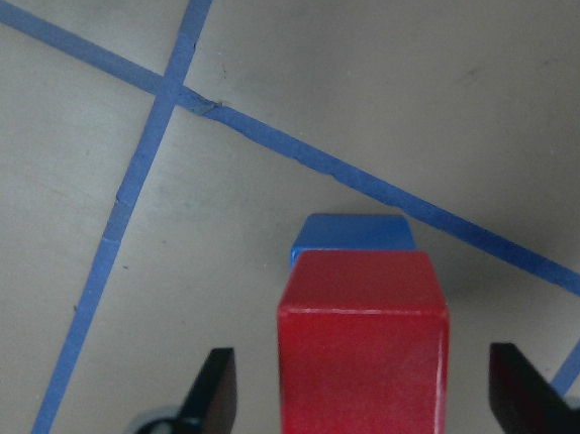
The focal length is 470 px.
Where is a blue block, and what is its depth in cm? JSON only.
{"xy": [326, 231], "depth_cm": 19.9}
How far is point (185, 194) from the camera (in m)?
0.232
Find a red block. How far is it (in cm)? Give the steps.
Location: (365, 318)
Opposite edges: (279, 342), (448, 342)
Apparent size = 448 - 279 = 169 px
True size ≈ 4.7 cm
Depth = focal length × true size / apparent size = 470 × 4.7 / 169 = 13.1 cm
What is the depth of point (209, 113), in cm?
22.2
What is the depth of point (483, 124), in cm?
21.2
